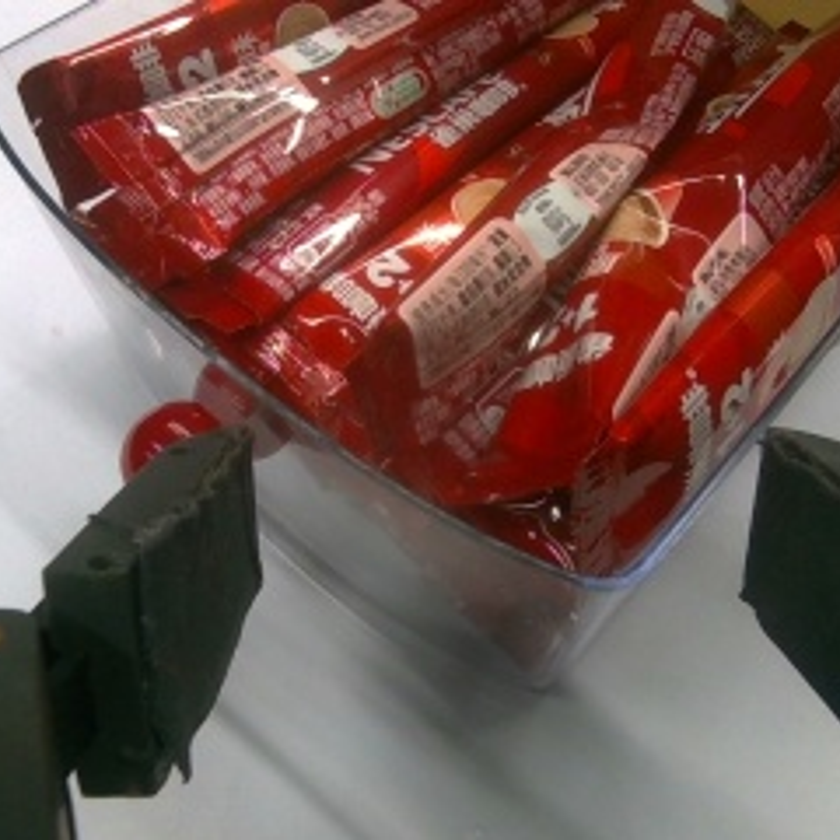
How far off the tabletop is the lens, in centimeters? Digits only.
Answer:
12.9
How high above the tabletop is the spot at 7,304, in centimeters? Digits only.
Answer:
0.0
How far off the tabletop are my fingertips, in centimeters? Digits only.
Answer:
3.8
